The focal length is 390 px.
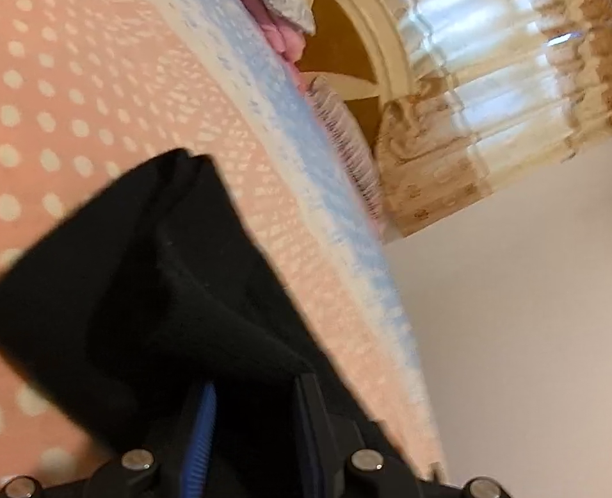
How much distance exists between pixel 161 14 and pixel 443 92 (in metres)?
1.79

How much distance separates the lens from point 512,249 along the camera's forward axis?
1.99 metres

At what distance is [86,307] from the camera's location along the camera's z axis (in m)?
0.10

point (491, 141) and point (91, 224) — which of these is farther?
point (491, 141)

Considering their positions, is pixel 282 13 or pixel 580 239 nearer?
pixel 282 13

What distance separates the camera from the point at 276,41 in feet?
4.01

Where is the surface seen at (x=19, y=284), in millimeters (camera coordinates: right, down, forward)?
(-76, 8, 84)

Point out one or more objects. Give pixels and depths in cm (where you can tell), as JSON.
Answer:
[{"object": "round headboard", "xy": [367, 40], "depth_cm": 162.2}, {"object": "white wall", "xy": [586, 361], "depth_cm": 145.4}, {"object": "pants", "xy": [163, 297]}]

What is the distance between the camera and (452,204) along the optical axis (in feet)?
6.88

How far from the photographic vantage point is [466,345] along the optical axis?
6.091ft

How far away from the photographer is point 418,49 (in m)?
1.67

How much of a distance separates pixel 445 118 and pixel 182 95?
1.87m

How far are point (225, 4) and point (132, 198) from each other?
799mm

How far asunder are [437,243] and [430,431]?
1.61 meters

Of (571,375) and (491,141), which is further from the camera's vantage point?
(491,141)

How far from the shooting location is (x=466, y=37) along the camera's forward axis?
1.64 m

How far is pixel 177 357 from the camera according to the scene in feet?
0.35

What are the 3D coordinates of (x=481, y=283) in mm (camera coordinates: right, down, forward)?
(971, 170, 2007)
